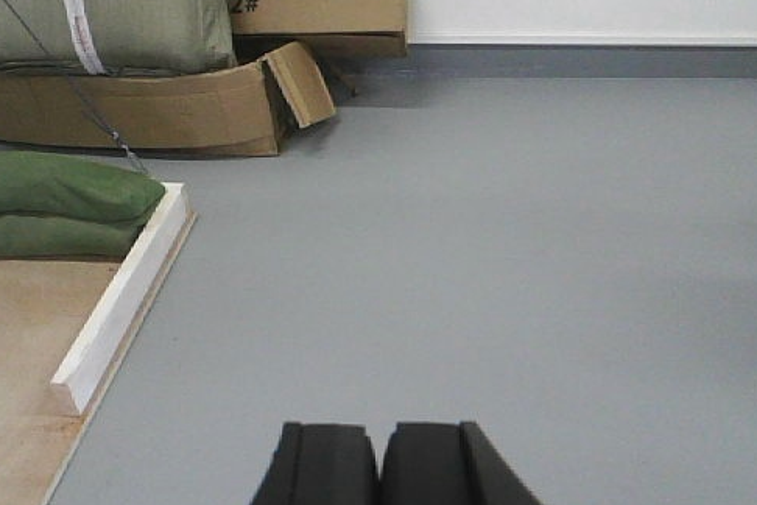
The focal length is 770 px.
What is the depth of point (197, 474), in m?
1.244
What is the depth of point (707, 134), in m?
2.147
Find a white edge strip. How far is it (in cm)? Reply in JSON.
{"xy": [77, 377], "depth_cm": 131.9}
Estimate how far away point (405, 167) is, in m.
2.046
